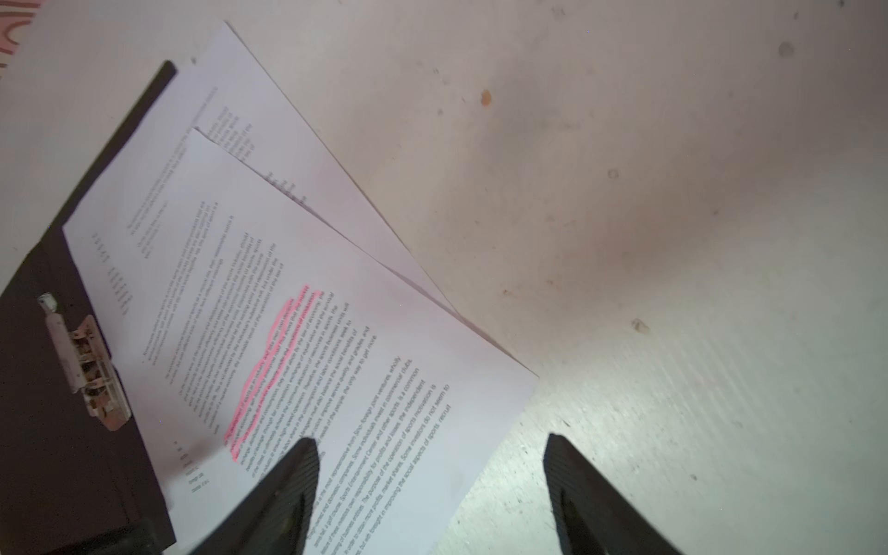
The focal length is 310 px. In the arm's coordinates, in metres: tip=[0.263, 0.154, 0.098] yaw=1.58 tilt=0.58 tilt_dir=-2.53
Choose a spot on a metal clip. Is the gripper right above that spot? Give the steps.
Metal clip: at (87, 365)
Going straight down, the gripper lands at: (479, 372)
Error right in the image: about -0.360 m
Error up in the image: about -0.024 m, after correcting for the viewing angle (in raw pixels, the point is above the landing spot)
Image right, in the arm's axes = (cos(yaw), sin(yaw)) = (cos(1.58), sin(1.58)) = (-0.009, 1.000)
Image up, in the arm's axes = (-sin(yaw), cos(yaw)) = (-1.000, -0.009)
Move = error right * image right + error up * image up = -0.360 * (-0.009, 1.000) + (-0.024) * (-1.000, -0.009) = (0.027, -0.360) m
Goal = tip + move = (0.263, 0.154) + (0.027, -0.360) = (0.290, -0.206) m
Length of the move = sqrt(0.027^2 + (-0.360)^2) = 0.361 m
Lined up (within 0.02 m)? 0.361 >= 0.02, so no
